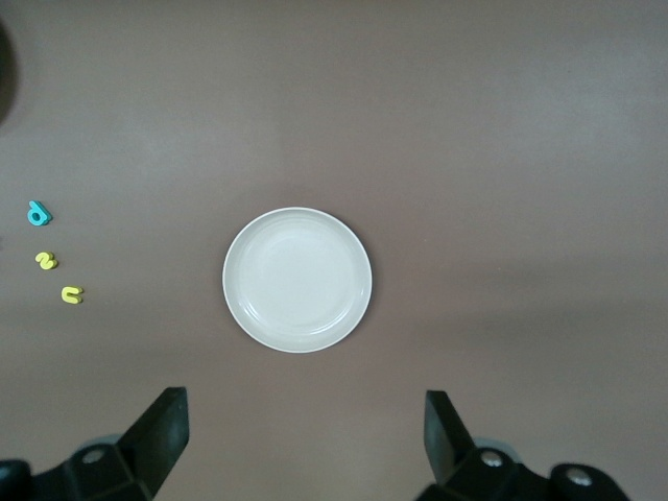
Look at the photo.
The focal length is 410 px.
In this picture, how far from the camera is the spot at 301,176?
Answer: Approx. 540 mm.
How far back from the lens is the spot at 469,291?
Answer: Approx. 555 mm.
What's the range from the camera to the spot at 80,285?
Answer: Approx. 575 mm.
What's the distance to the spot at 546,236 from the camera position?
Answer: Approx. 540 mm.
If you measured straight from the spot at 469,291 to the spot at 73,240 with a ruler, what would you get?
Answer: Approx. 558 mm.
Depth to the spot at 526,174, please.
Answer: Approx. 528 mm.
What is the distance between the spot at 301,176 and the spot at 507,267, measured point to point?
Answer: Approx. 306 mm.
